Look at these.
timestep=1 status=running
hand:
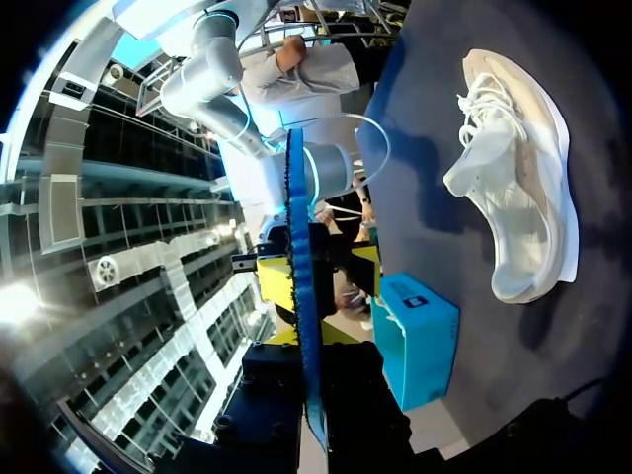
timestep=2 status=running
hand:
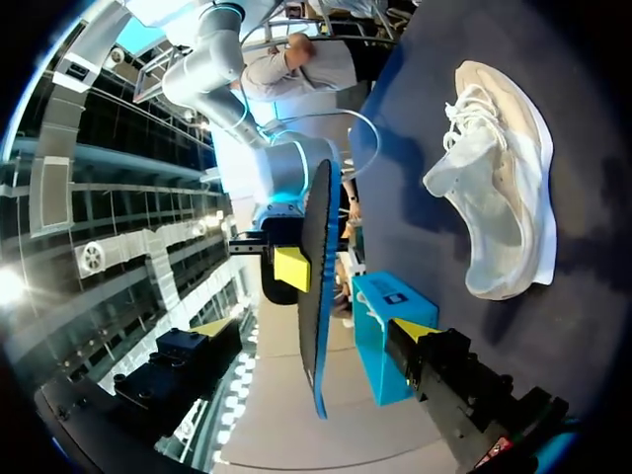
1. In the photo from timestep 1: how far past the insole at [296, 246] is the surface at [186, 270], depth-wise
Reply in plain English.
Around 15.2 ft deeper.
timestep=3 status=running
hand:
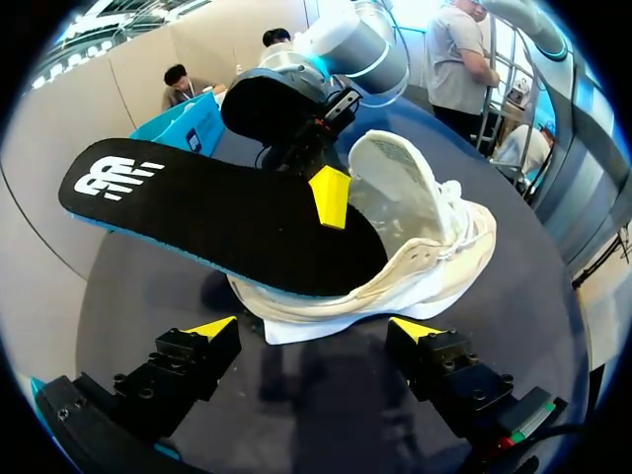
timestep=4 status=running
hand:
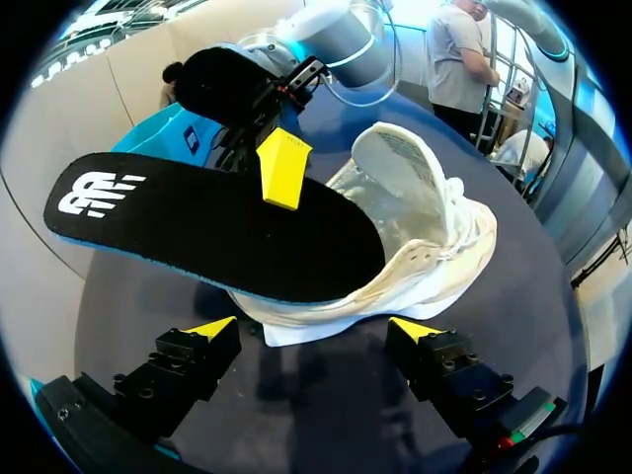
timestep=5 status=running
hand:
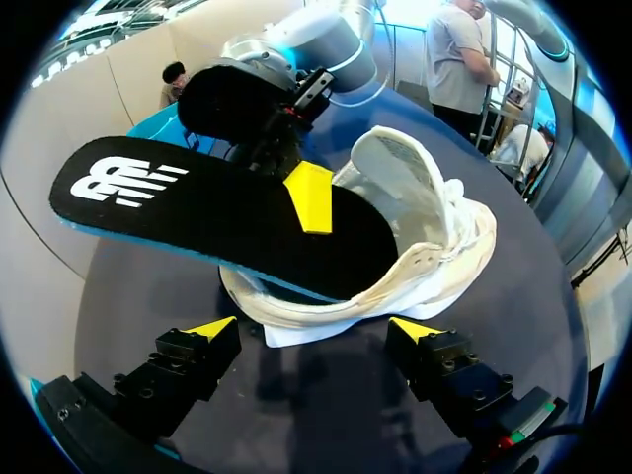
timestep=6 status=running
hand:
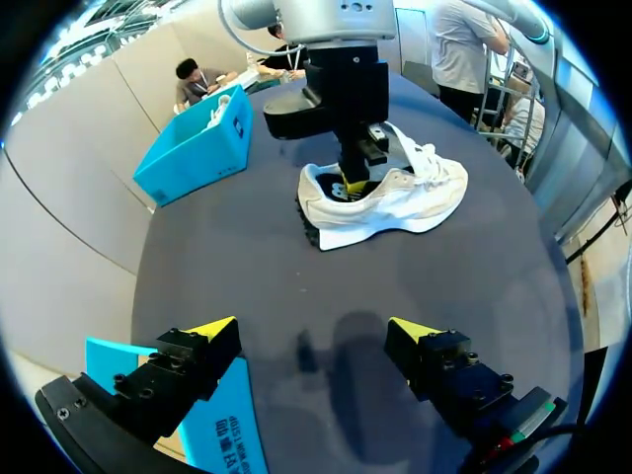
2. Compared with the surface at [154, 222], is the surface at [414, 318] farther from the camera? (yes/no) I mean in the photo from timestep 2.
no
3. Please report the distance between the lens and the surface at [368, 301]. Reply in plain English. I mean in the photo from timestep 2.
About 1.7 ft.
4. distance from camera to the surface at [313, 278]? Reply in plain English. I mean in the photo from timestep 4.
0.3 ft from the camera.
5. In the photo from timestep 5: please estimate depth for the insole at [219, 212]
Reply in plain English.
Roughly 0.3 ft from the viewpoint.
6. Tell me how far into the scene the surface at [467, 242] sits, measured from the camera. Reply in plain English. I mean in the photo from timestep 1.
Somewhere near 1.0 ft.
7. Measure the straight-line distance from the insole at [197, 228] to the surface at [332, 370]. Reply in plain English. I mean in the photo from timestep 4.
Best guess: 0.5 ft.
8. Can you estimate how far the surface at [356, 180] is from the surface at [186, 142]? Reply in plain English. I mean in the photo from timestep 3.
Roughly 1.1 ft.
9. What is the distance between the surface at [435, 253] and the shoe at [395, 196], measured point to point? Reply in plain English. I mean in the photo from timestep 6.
It comes to 0.4 ft.
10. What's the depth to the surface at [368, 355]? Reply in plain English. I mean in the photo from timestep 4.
I'd estimate 0.6 ft.
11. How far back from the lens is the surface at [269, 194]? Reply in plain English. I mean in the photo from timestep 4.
The depth is 0.3 ft.
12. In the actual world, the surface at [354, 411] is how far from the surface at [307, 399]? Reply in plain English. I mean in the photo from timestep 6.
Close to 0.2 ft.
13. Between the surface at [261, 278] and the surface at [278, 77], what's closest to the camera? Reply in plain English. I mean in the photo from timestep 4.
The surface at [261, 278] is nearer.
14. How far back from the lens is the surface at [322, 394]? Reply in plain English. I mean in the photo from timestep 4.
I'd estimate 0.5 ft.
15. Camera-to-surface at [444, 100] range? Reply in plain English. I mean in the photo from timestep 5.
Around 2.2 ft.
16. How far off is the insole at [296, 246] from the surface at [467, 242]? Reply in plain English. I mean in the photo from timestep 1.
Just about 1.3 ft.
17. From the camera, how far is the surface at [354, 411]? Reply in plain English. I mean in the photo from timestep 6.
The surface at [354, 411] sits about 0.6 ft away.
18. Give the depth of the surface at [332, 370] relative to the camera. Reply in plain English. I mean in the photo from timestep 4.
0.5 ft.
